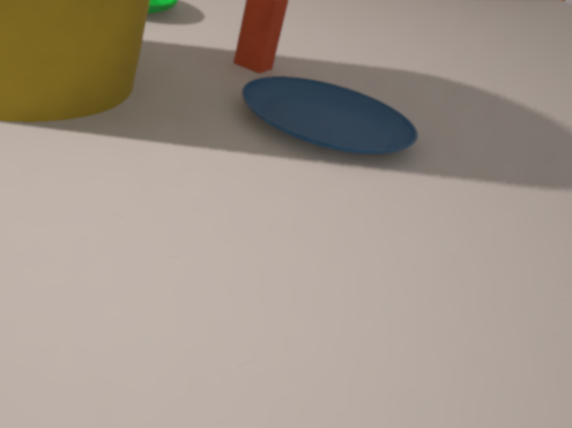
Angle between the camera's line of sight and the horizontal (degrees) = 28 degrees
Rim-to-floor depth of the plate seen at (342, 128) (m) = 0.009m
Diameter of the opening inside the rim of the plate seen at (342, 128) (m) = 0.135m
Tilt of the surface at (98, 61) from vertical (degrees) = 3 degrees
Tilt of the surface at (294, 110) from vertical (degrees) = 90 degrees
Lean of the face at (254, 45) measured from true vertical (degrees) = 0 degrees
